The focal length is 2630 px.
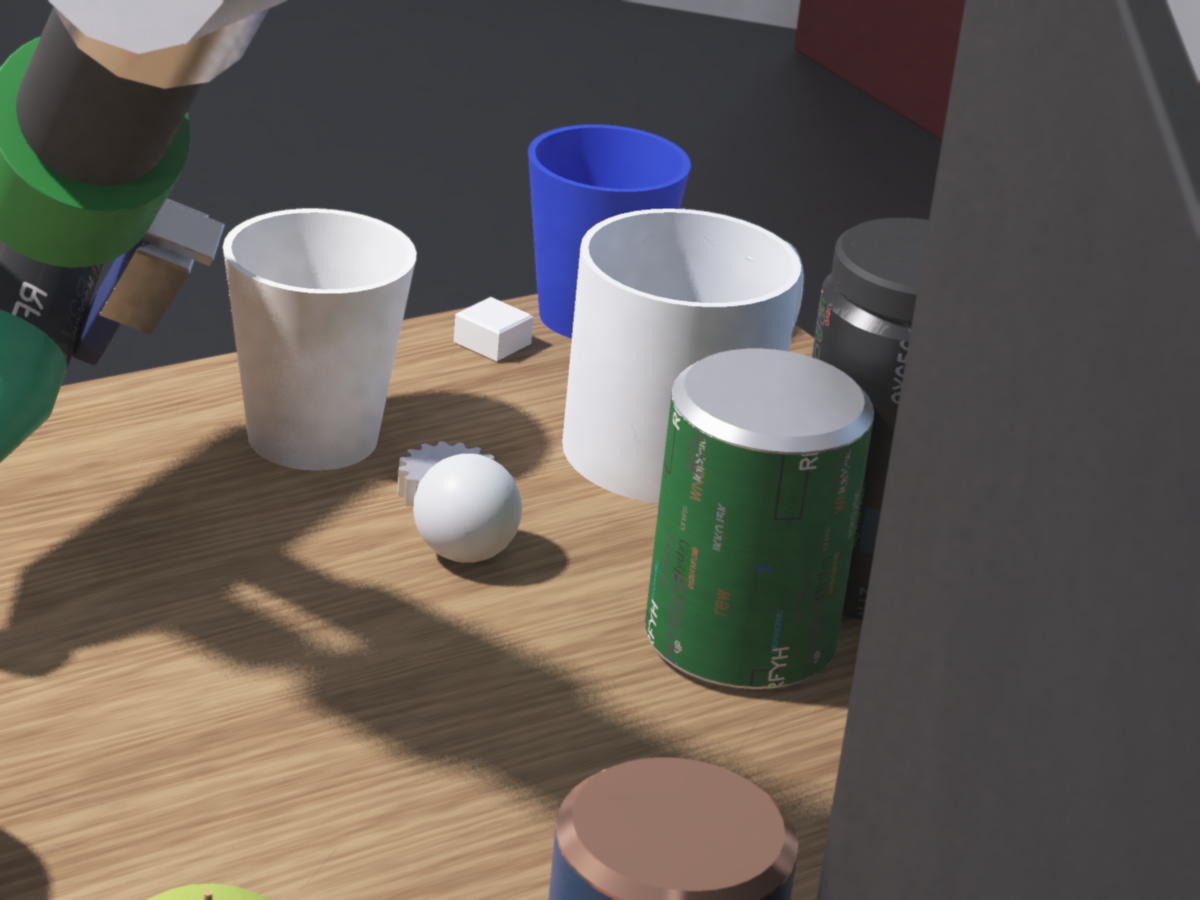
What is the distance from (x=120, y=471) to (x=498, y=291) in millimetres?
1770

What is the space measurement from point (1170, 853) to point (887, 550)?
32.4 centimetres

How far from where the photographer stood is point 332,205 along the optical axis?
9.808 ft

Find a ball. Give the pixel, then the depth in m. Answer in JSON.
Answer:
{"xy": [467, 508], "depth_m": 1.016}

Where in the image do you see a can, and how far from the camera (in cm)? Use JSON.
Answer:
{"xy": [757, 518], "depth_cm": 94.0}

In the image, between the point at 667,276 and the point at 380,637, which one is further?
the point at 667,276

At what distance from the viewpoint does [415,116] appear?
3233mm

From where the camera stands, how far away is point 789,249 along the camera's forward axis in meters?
1.102

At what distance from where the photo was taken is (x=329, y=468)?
1.095 meters

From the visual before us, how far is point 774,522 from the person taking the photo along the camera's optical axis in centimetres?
94.1

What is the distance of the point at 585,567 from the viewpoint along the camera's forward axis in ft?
3.436

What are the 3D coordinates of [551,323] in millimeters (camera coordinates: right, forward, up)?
(-23, 1221, 59)

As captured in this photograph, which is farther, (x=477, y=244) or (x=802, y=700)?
(x=477, y=244)

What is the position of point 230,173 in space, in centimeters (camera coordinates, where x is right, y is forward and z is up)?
(-42.7, 304.0, 32.0)

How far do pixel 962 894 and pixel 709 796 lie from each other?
0.268 m

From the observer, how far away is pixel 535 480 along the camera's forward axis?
110.3 centimetres

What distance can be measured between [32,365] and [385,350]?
0.580 ft

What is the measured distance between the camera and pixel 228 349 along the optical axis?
2.670m

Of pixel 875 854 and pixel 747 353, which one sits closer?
pixel 875 854
